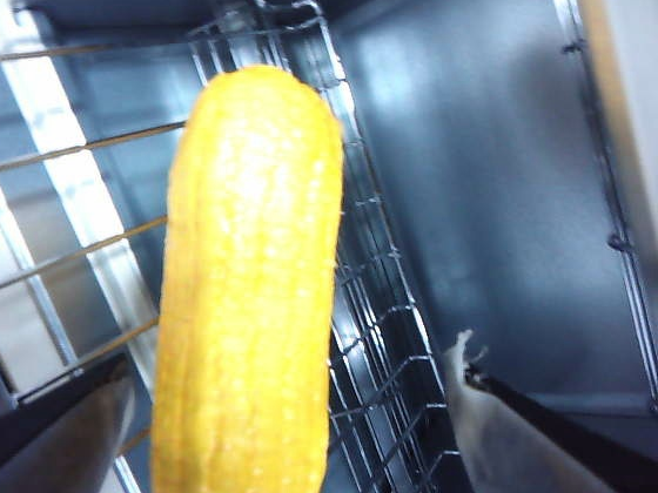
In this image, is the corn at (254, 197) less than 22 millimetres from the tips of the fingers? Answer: no
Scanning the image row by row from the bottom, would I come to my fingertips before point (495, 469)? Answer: no
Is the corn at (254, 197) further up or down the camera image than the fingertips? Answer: up
